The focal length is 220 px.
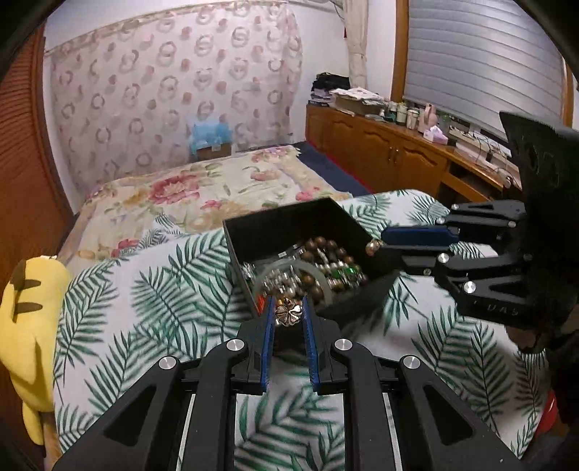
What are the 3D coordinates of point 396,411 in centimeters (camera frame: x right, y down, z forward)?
(3.6, 5.6, 5.4)

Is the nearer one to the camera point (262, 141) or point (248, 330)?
point (248, 330)

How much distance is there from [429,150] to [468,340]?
1.27 metres

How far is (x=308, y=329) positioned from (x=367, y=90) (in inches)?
89.18

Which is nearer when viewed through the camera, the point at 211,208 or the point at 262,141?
the point at 211,208

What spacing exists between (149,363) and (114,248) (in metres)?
0.70

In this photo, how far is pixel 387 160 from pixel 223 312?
1.52 m

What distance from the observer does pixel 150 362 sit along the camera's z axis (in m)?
0.15

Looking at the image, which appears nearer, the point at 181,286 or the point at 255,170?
the point at 181,286

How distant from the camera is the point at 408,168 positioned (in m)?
1.22

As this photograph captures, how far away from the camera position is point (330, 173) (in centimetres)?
110.2

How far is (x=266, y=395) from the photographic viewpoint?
5.78 inches

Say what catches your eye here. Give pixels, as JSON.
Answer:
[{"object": "silver clover charm", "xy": [288, 314]}]

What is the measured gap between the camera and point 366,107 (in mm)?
1373

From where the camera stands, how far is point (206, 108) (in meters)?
1.56

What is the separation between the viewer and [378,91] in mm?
1544

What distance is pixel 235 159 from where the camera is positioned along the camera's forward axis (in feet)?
3.96

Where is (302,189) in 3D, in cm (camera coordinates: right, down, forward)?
(5.6, -25.0, 95.3)
